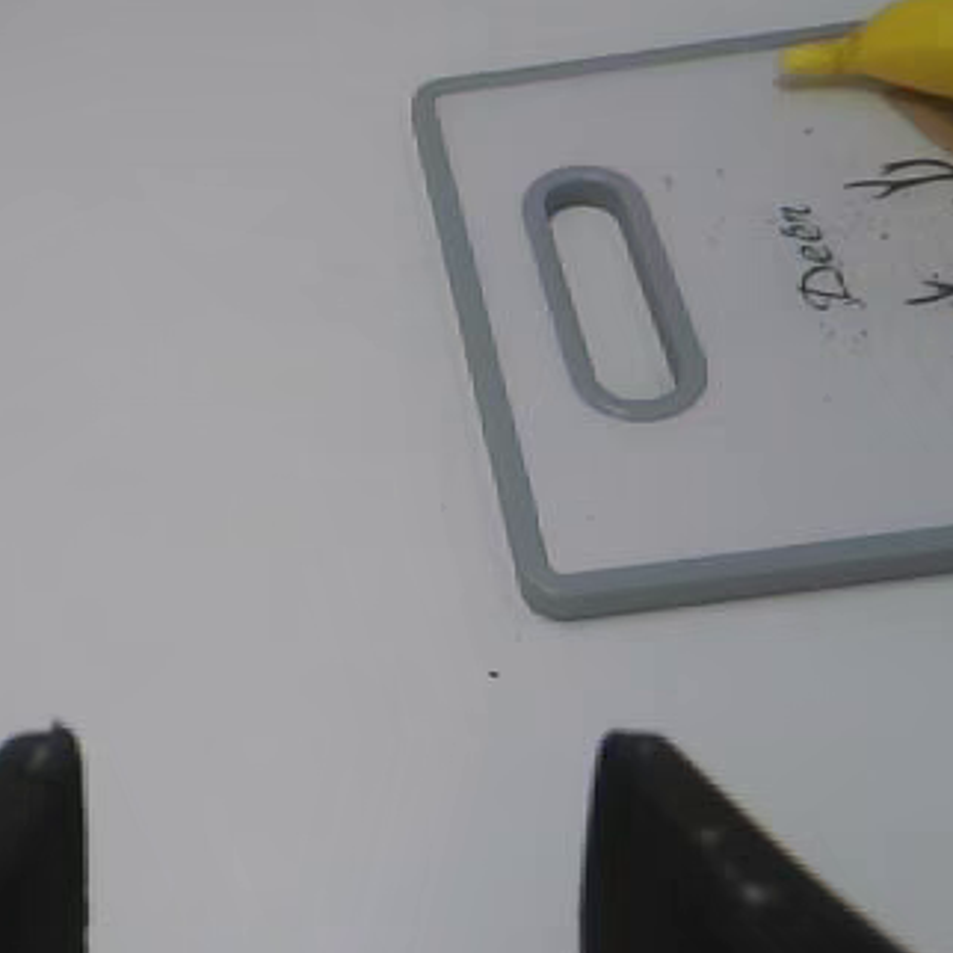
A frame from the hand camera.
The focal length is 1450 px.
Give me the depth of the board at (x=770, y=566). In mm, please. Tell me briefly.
About 385mm from the camera.
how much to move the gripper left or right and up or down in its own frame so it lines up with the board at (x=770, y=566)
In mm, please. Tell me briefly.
Shift 119mm right and 89mm down.
